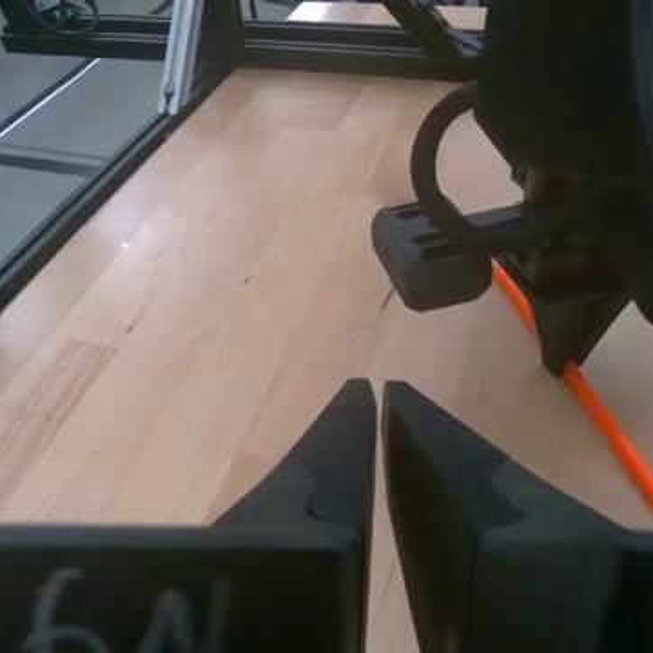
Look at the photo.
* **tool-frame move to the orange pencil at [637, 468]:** right by 12.7 cm / down by 9.1 cm / forward by 12.0 cm
